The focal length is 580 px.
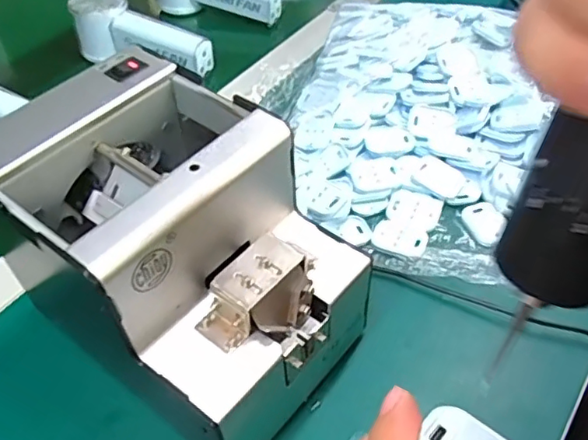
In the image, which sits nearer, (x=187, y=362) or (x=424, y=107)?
(x=187, y=362)

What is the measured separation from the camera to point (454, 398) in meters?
0.348

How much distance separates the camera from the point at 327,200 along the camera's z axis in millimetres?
447

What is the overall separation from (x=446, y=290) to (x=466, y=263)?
30 millimetres

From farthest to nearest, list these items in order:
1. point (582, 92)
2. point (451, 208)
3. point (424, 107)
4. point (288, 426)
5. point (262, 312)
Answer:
point (424, 107)
point (451, 208)
point (288, 426)
point (262, 312)
point (582, 92)

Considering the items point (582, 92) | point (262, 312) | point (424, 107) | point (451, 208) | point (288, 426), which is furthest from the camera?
point (424, 107)

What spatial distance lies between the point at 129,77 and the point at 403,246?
8.61 inches

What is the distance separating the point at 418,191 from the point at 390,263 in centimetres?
7.4

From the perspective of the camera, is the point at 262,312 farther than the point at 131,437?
No

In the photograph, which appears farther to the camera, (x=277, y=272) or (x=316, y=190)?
(x=316, y=190)

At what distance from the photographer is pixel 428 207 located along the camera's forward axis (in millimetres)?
443

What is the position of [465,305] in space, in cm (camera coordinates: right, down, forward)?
(11.6, 5.7, 38.3)

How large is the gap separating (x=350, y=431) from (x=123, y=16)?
470 millimetres

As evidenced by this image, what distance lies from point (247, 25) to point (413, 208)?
360 millimetres

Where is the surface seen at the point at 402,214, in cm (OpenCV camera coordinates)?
(8.3, -0.4, 44.1)

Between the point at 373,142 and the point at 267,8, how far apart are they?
0.833ft

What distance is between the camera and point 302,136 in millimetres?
497

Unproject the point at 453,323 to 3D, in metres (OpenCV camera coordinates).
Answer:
(0.106, 0.069, 0.380)

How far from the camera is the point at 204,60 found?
1.929ft

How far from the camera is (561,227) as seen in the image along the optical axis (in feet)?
0.468

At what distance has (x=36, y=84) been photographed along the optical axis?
0.947 m

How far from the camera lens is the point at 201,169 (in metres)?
0.275

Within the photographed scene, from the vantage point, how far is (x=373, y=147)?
0.479 metres
